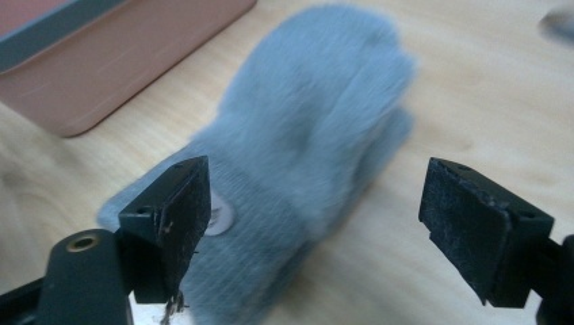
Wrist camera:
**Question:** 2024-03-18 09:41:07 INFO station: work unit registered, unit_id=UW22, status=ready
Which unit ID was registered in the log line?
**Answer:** The registered unit ID was UW22.

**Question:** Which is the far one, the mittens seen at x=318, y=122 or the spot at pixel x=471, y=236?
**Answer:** the mittens seen at x=318, y=122

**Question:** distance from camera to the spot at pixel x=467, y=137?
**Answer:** roughly 8.3 inches

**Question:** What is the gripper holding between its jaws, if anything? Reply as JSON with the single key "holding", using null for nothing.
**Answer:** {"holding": null}

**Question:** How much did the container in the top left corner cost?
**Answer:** The photo doesn't show what the container cost, so I can't tell.

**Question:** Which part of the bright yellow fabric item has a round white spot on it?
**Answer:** The fabric is blue-grey, not yellow.

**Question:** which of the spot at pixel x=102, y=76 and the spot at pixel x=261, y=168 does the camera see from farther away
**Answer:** the spot at pixel x=102, y=76

